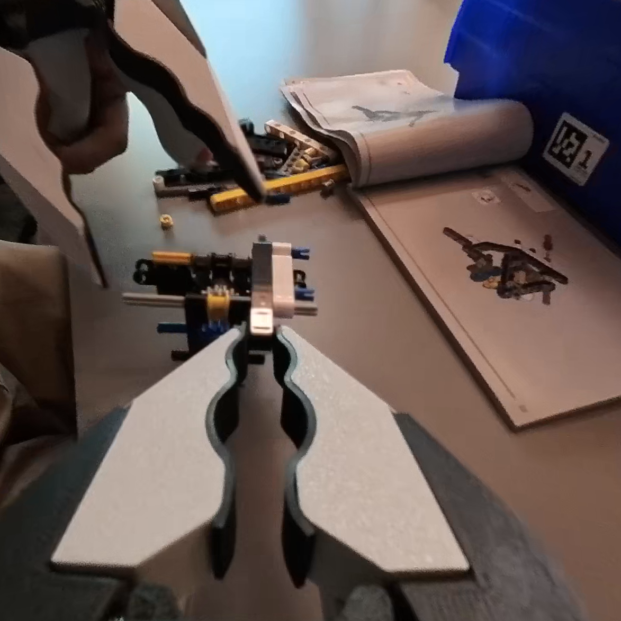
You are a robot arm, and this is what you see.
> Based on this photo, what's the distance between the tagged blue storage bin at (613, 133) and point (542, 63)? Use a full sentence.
Measured in 3D, the distance from the tagged blue storage bin at (613, 133) to point (542, 63) is 3 inches.
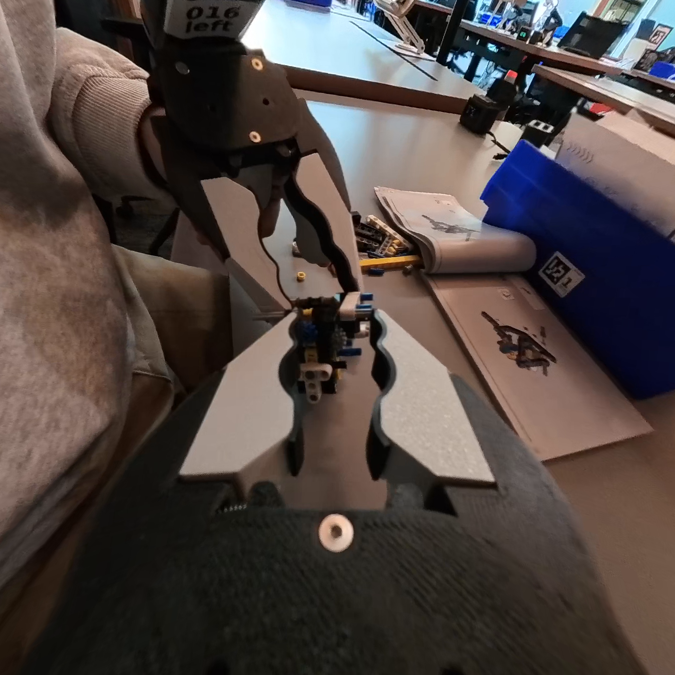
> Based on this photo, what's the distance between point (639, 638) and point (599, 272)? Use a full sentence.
Measured in 3D, the distance from point (639, 638) to point (599, 272) is 10 inches.
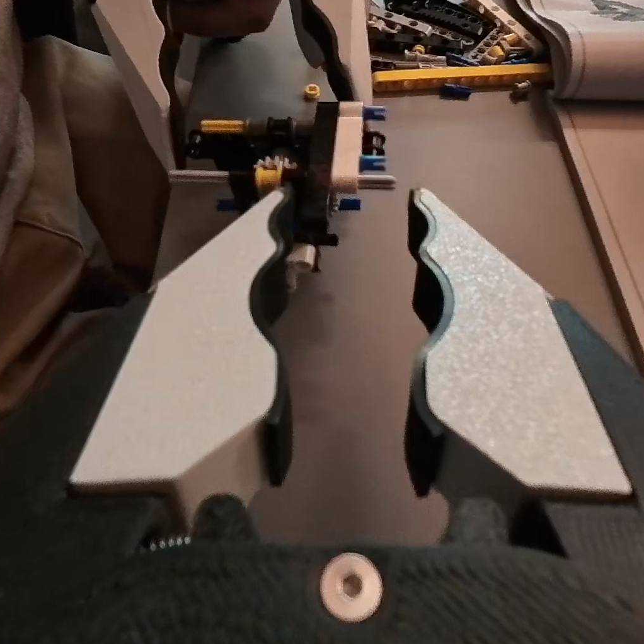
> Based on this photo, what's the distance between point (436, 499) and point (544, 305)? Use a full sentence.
Measured in 3D, the distance from point (436, 499) to point (544, 305) is 4 inches.
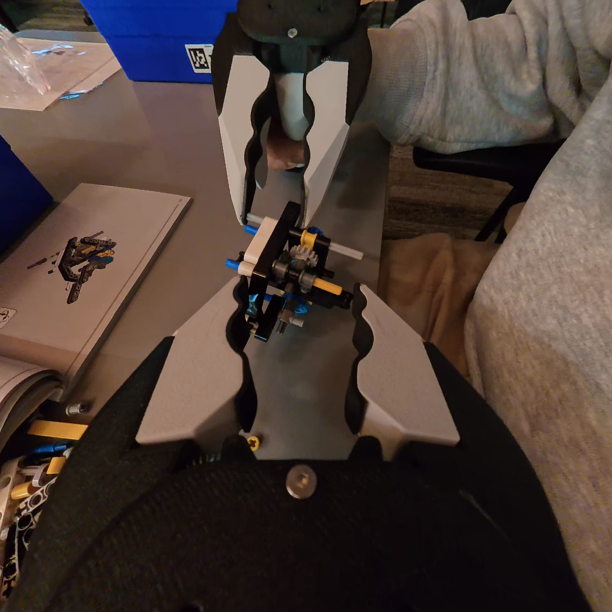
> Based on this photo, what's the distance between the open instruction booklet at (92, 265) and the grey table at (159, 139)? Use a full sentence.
Measured in 3D, the distance from the open instruction booklet at (92, 265) to the grey table at (159, 139) is 8 inches.
